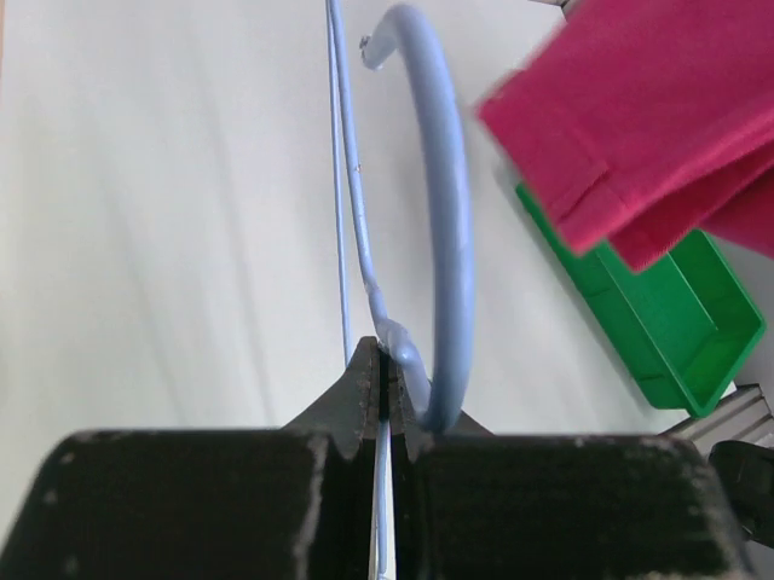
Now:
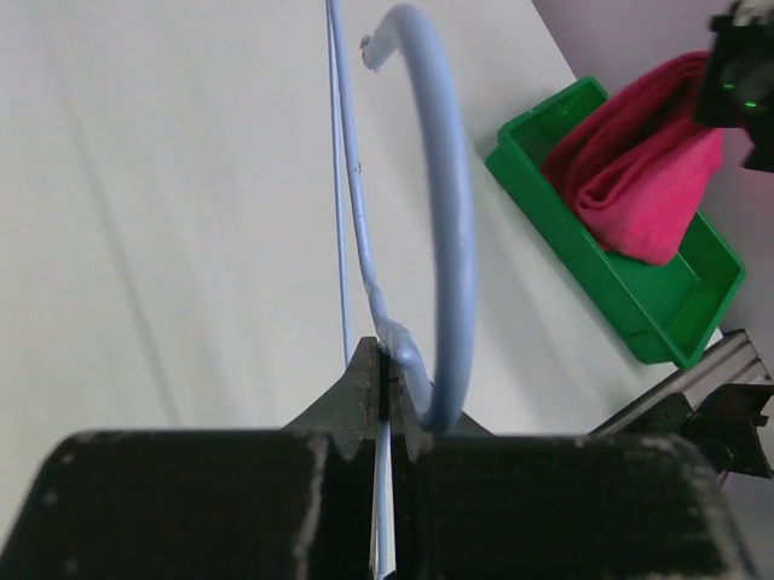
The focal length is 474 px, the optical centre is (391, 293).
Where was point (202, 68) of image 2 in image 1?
[249, 68]
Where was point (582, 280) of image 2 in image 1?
[600, 317]
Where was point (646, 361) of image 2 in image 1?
[658, 406]
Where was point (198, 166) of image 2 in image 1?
[235, 162]
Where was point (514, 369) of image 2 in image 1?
[526, 398]
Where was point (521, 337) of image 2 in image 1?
[535, 367]
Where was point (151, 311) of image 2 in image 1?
[173, 300]
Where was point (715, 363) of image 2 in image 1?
[727, 415]
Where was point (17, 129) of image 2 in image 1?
[65, 109]
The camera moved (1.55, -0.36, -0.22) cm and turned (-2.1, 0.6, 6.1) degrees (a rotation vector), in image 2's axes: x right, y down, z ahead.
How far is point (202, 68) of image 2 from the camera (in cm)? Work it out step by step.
In image 1: (249, 68)
Lens distortion: small
Without the rotation = (249, 68) rotated by (2.1, -0.6, -6.1) degrees = (216, 63)
Parallax in x = 216 - 202 = 14 px
Pixels from centre = 216 - 391 = -175 px
Depth = (focal length * move right - pixels from centre * move ahead) / parallax = (474 * 1.55 - (-175) * (-0.22)) / 14 = (734.7 - 38.5) / 14 = 696.2 / 14 = 49.7 cm
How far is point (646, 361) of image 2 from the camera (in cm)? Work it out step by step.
In image 1: (658, 406)
Lens distortion: small
Without the rotation = (658, 406) rotated by (2.1, -0.6, -6.1) degrees = (659, 359)
Parallax in x = 659 - 646 = 13 px
Pixels from centre = 659 - 391 = 268 px
Depth = (focal length * move right - pixels from centre * move ahead) / parallax = (474 * 1.55 - 268 * (-0.22)) / 13 = (734.7 - (-58.96)) / 13 = 793.66 / 13 = 61.1 cm
